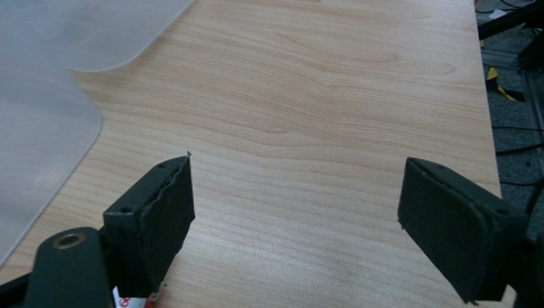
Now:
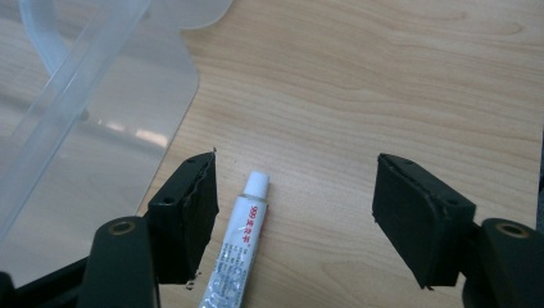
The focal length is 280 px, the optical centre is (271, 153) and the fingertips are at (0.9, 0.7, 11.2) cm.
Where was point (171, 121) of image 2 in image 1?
[55, 175]
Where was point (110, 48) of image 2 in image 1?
out of view
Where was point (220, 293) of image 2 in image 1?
out of view
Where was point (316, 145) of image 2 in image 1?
[233, 200]
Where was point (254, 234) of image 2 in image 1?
out of view
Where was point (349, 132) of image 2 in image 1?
[275, 182]
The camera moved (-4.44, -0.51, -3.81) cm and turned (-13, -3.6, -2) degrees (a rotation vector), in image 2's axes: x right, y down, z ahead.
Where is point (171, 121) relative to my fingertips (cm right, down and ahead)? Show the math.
Same point in image 1: (55, 175)
Lens distortion: small
Without the rotation = (55, 175) rotated by (13, 3.6, 2) degrees = (80, 104)
Disparity in x = 80 - 171 = -91 px
Pixels from centre = 80 - 271 = -191 px
Depth = (focal length * move right - pixels from centre * move ahead) / disparity = (280 * (-4.44) - (-191) * (-3.81)) / (-91) = (-1243.2 - 727.71) / (-91) = -1970.91 / (-91) = 21.7 cm
Right of the camera = (x - centre x) * depth / focal length = (171 - 271) * 21.7 / 280 = -7.8 cm
Down from the camera = (y - centre y) * depth / focal length = (121 - 153) * 21.7 / 280 = -2.5 cm
From the fingertips = (right, down, depth) - fingertips = (-7.8, -2.5, 21.7) - (0.9, 0.7, 11.2) = (-8.7, -3.2, 10.5) cm
Is that point where the fingertips would close? no
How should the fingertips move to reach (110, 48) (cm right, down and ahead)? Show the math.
Same point in image 1: out of view, so can't triangulate
Depth ≈ 12.1 cm
Right of the camera = (x - centre x) * depth / focal length = (110 - 271) * 12.1 / 280 = -7.0 cm
Down from the camera = (y - centre y) * depth / focal length = (48 - 153) * 12.1 / 280 = -4.5 cm
From the fingertips = (right, down, depth) - fingertips = (-7.0, -4.5, 12.1) - (0.9, 0.7, 11.2) = (-7.9, -5.2, 0.9) cm
Is that point where the fingertips would close? no
